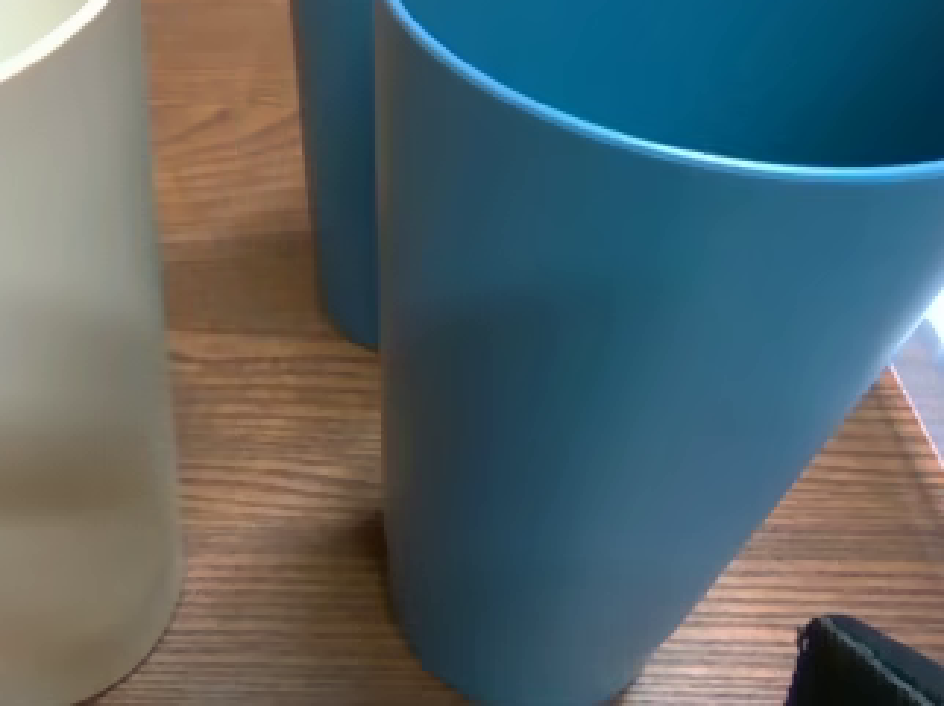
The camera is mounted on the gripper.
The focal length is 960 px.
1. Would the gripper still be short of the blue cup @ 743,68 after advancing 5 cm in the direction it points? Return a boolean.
True
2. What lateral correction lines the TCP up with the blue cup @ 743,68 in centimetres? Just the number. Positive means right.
7.3
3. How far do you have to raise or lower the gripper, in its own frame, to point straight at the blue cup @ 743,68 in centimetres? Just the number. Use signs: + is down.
-3.7
